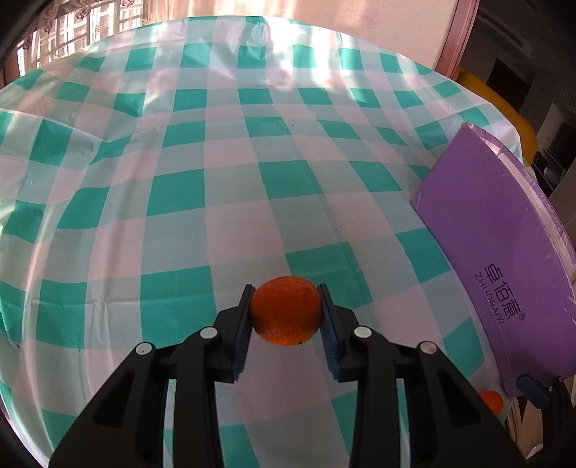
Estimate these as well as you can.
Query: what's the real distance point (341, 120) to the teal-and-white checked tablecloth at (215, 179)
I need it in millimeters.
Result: 245 millimeters
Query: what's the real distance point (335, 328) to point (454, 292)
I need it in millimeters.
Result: 175 millimeters
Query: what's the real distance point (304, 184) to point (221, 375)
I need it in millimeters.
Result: 188 millimeters
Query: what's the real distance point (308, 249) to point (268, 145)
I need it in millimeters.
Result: 146 millimeters
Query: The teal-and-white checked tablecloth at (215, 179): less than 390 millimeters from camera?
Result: yes
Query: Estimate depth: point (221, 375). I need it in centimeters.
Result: 6.4 centimeters
